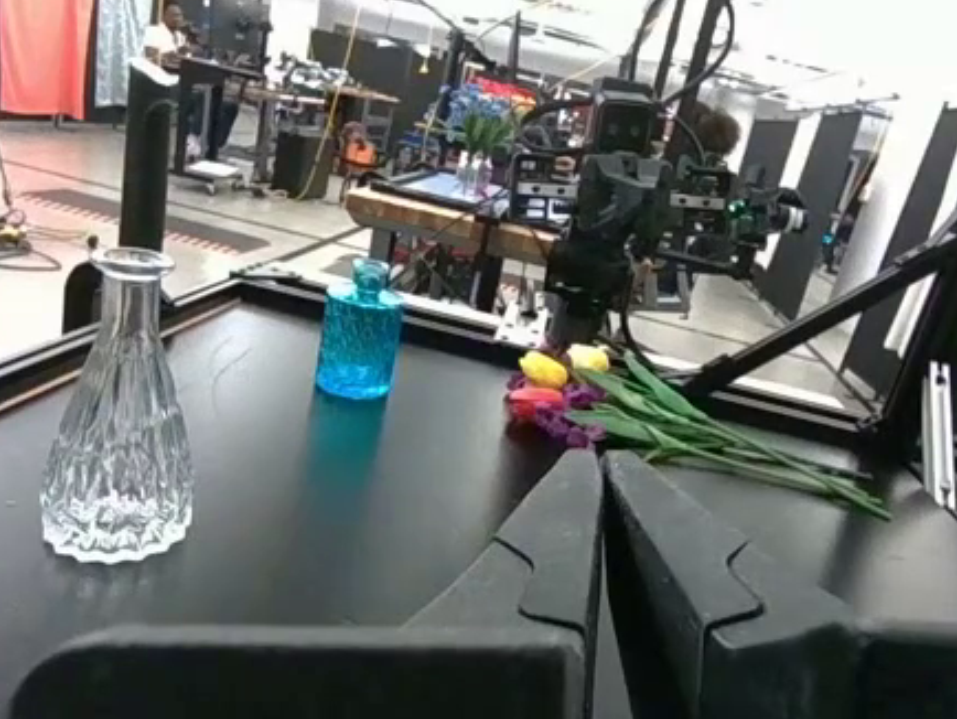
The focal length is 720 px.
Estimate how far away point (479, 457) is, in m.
0.55
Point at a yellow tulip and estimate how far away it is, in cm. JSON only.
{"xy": [543, 369], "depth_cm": 65.8}
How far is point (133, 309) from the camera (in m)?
0.33
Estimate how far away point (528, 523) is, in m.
0.08
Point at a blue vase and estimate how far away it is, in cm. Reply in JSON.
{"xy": [362, 305], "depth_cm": 57.7}
